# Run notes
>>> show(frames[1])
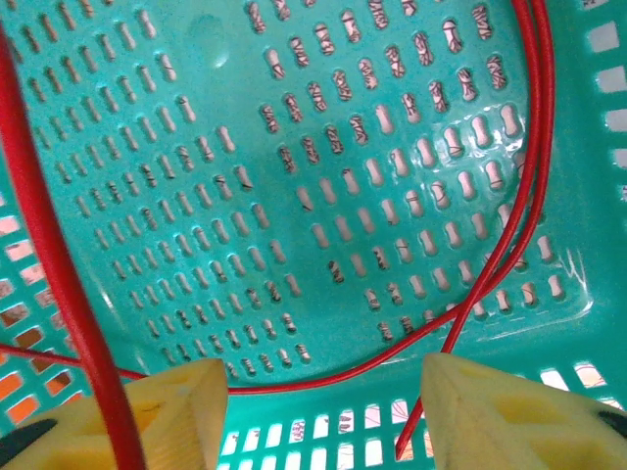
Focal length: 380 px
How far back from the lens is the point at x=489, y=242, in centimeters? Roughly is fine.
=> 13
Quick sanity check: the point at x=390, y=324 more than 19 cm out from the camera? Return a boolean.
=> false
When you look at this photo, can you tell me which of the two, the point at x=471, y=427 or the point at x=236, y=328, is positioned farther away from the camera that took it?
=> point at x=236, y=328
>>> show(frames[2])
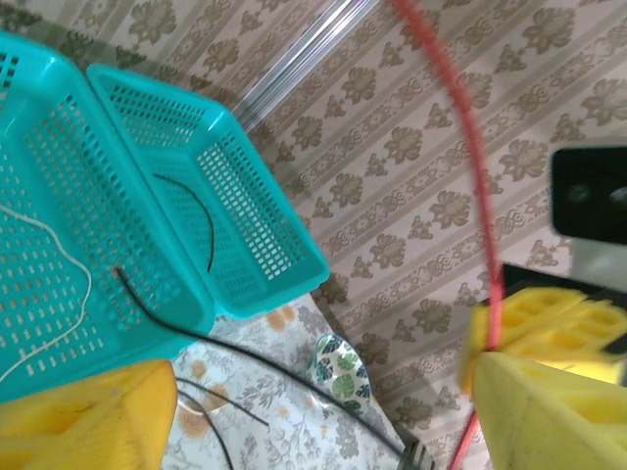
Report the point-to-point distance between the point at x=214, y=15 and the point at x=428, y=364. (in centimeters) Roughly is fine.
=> 68
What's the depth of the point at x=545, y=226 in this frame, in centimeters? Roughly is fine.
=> 60
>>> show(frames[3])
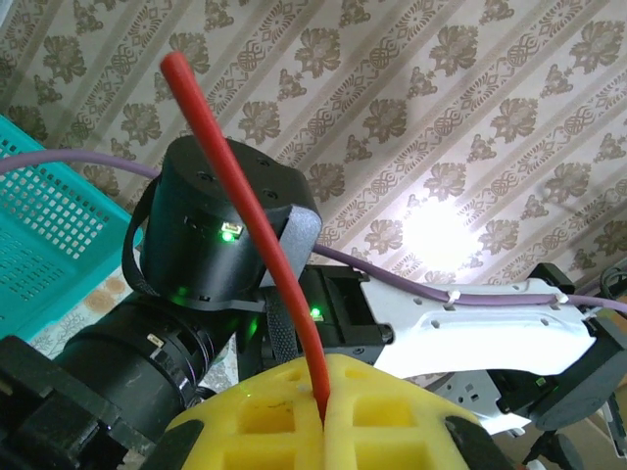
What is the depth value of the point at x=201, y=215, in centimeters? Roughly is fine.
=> 14
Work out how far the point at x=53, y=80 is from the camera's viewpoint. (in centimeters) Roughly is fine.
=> 59
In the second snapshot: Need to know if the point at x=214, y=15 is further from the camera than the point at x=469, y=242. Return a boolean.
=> false
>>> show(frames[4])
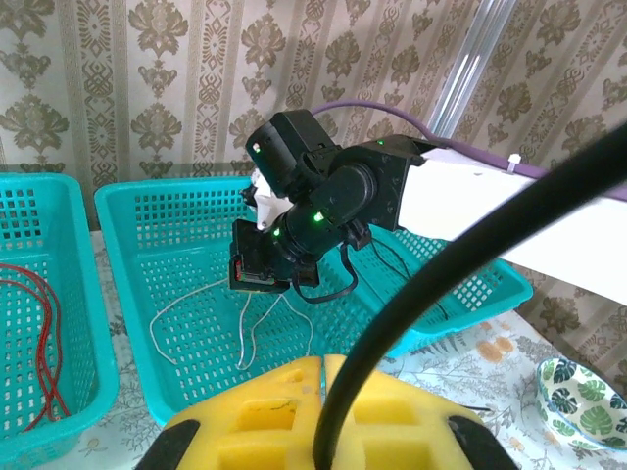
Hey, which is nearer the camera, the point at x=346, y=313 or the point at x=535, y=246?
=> point at x=535, y=246
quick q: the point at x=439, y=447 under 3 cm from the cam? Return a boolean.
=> false
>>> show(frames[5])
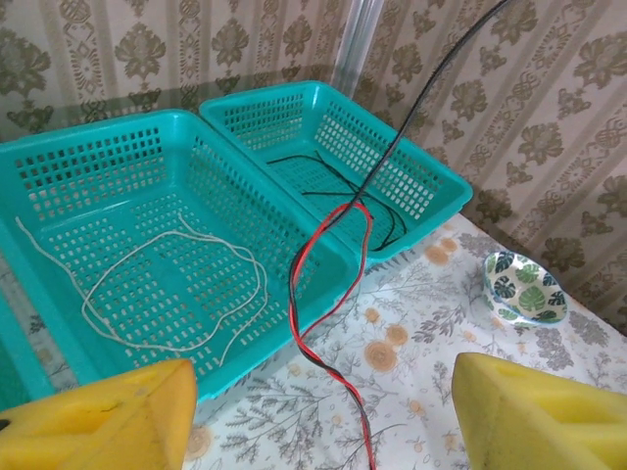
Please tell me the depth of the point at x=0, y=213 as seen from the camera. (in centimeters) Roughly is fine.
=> 37
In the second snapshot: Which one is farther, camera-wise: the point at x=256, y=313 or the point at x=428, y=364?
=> point at x=428, y=364
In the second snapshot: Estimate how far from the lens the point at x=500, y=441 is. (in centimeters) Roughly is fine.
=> 8
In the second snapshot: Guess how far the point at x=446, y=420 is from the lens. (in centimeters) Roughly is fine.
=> 69
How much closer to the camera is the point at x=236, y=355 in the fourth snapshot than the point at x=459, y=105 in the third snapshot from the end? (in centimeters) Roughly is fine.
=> 11
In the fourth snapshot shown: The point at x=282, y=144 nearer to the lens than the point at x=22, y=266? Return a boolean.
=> true
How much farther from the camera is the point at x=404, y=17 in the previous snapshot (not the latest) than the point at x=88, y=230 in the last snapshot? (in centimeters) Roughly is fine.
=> 16
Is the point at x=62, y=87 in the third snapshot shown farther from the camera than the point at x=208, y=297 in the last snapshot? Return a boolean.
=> true
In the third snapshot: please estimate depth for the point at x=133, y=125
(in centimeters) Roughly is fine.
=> 61
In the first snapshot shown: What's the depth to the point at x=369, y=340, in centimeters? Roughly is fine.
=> 15
